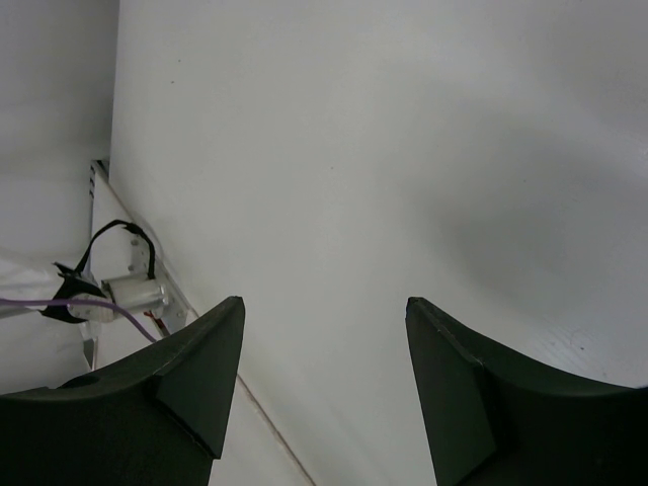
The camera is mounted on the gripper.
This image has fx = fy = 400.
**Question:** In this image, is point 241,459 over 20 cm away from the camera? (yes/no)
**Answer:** yes

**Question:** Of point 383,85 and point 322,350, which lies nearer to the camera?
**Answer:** point 383,85

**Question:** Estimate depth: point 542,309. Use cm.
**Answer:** approximately 25.2 cm

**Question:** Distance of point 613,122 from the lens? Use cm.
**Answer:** approximately 21.1 cm

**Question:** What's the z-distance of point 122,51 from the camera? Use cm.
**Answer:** approximately 62.5 cm

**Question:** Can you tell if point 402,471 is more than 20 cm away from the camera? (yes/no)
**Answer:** yes

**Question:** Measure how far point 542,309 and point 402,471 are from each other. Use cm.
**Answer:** approximately 20.8 cm

